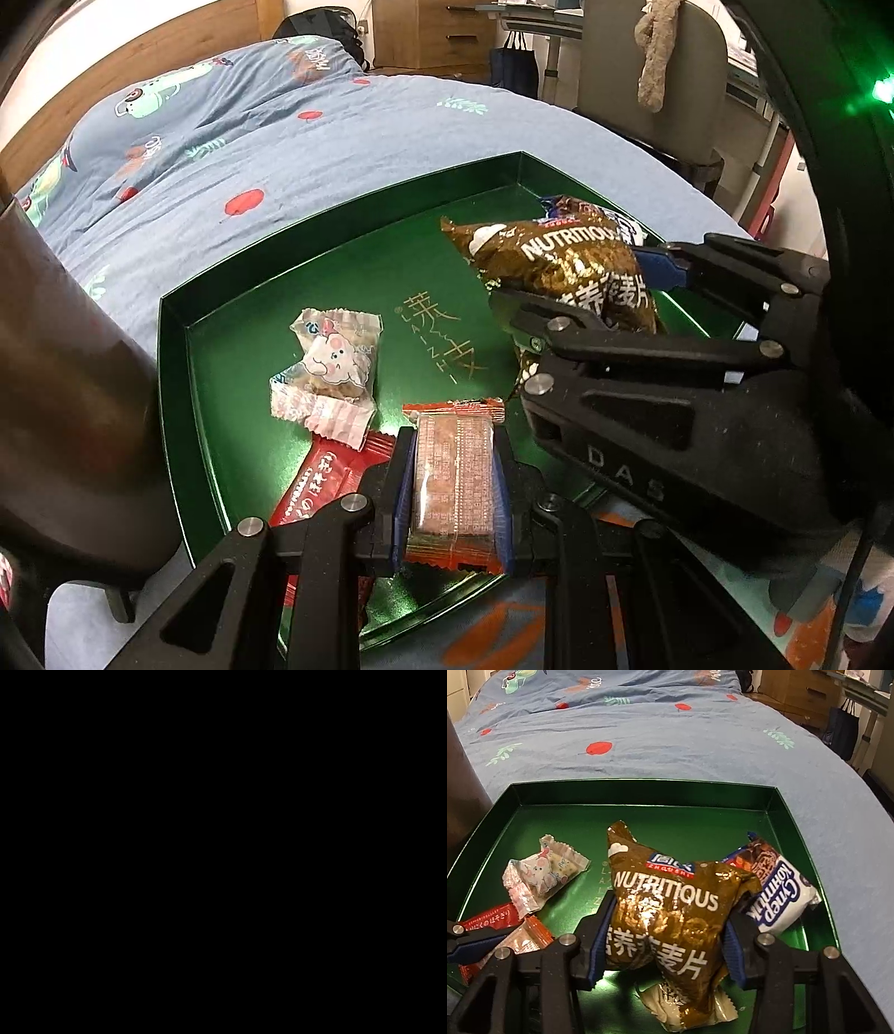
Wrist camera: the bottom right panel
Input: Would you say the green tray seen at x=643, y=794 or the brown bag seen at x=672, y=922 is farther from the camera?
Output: The green tray
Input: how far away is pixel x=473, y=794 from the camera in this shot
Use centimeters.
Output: 16 centimeters
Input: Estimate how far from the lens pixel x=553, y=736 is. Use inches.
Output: 14 inches
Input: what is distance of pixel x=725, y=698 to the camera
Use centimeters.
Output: 59 centimeters
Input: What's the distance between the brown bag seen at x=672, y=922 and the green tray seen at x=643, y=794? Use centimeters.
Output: 17 centimeters
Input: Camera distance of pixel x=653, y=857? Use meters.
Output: 0.11 meters
